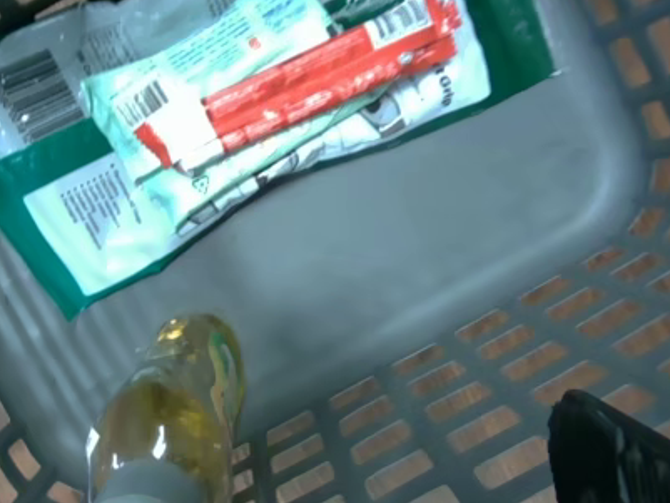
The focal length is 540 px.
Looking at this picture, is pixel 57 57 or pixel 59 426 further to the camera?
pixel 59 426

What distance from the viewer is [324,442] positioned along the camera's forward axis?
247 millimetres

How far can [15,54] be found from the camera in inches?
8.85

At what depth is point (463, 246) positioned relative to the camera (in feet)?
0.972

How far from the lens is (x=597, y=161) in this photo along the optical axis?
0.990 feet

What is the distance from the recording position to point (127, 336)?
277 millimetres

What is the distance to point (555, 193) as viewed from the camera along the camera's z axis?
11.84 inches

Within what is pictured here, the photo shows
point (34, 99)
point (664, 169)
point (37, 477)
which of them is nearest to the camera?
point (34, 99)

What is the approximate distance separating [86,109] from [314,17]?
11.5cm

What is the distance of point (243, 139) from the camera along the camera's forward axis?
9.29 inches

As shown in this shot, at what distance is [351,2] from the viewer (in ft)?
0.863

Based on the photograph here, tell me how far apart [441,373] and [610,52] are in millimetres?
178

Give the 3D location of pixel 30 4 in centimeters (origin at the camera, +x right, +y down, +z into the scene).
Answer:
(-13.3, -10.8, 21.8)

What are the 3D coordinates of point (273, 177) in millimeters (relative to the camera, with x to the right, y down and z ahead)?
(-30, -36, 260)

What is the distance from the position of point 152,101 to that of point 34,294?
123mm

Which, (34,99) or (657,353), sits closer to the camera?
(657,353)

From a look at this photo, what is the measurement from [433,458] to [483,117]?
174 mm

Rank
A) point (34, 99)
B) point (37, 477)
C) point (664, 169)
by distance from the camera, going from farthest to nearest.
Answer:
1. point (664, 169)
2. point (37, 477)
3. point (34, 99)

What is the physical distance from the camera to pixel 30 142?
23.7 cm

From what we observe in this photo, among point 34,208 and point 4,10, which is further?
point 34,208

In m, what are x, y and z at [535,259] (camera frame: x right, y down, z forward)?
(0.104, 0.004, 0.299)

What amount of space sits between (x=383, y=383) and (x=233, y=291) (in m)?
0.089

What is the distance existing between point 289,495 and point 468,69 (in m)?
0.214
